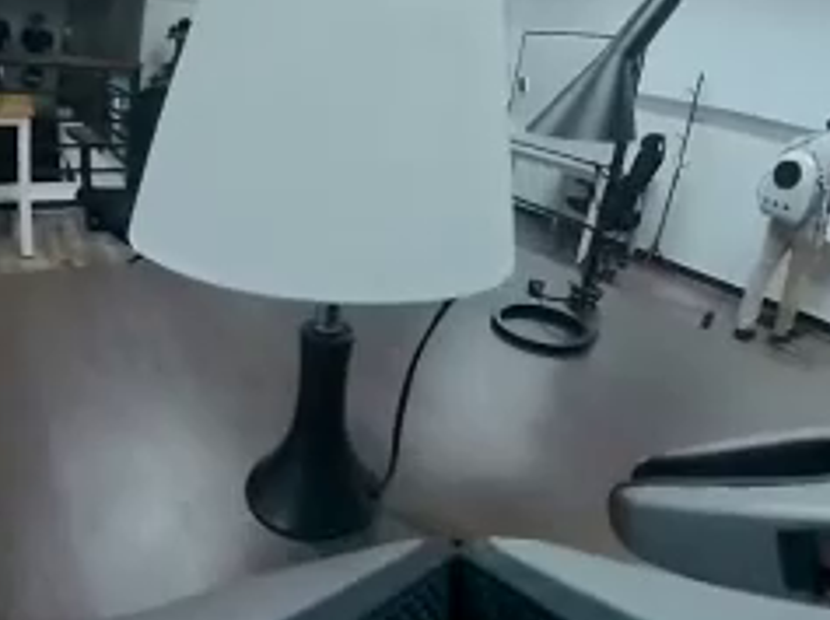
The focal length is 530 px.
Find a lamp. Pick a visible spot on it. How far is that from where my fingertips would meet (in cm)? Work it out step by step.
Where the fingertips would meet: at (483, 522), depth: about 11.0 cm
Lamp: at (341, 96), depth: about 21.7 cm
Forward = object depth - fingertip depth = 21.7 - 11.0 = 10.7 cm
Right of the fingertips: about -5.3 cm
Down from the fingertips: about -13.2 cm
Straight-line distance = sqrt(forward^2 + right^2 + down^2) = sqrt(10.7^2 + (-5.3)^2 + (-13.2)^2) = 17.8 cm
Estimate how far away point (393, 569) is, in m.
0.093
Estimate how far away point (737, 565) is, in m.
0.127
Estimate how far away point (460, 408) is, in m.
0.498
